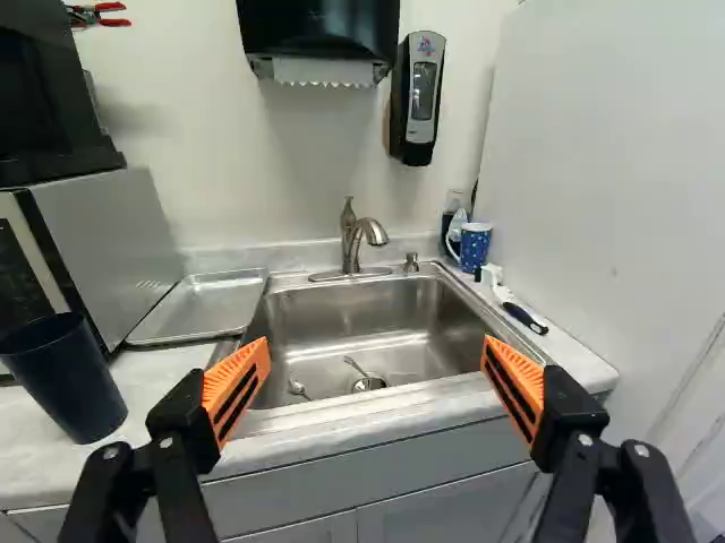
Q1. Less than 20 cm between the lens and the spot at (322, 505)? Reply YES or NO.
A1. NO

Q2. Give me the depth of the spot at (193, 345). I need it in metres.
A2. Approx. 0.549 m

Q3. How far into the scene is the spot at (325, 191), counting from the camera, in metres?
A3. Approx. 0.819 m

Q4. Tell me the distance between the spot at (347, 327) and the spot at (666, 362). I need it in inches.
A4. Approx. 27.0 in

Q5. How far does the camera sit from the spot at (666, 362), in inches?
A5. Approx. 15.7 in

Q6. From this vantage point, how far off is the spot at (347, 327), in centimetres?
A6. Approx. 83.5 cm

